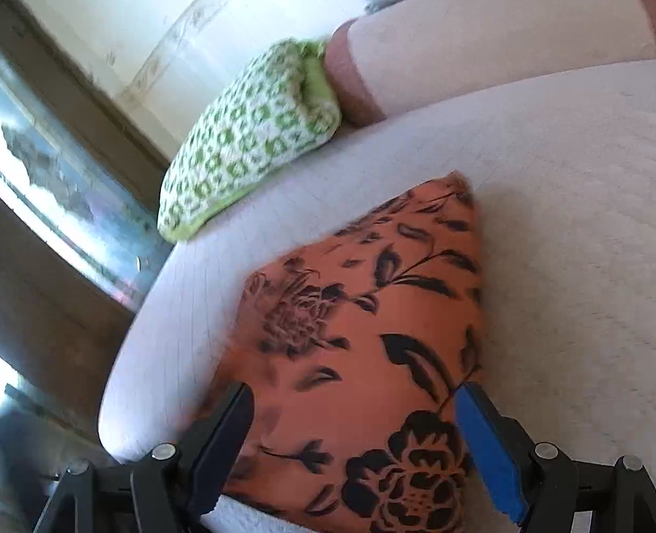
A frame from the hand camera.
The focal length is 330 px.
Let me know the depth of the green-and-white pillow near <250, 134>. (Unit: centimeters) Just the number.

57.7

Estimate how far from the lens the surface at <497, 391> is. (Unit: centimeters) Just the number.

18.7

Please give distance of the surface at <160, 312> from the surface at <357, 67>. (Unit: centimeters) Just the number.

62.9

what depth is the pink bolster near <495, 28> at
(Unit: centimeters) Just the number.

40.6

